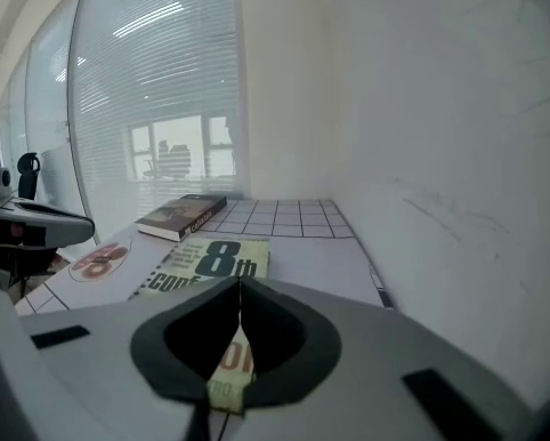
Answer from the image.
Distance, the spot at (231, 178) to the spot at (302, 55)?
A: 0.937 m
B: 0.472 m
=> B
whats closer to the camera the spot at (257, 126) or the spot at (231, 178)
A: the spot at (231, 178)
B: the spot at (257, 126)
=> B
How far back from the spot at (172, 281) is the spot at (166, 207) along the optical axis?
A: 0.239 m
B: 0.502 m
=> A
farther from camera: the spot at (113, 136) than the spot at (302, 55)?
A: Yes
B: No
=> A
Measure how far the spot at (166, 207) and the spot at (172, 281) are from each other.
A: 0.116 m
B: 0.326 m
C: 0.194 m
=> B
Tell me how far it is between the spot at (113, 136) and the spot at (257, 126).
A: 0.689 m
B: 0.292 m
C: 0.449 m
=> A
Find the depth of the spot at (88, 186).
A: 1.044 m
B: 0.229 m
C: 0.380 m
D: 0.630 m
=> D
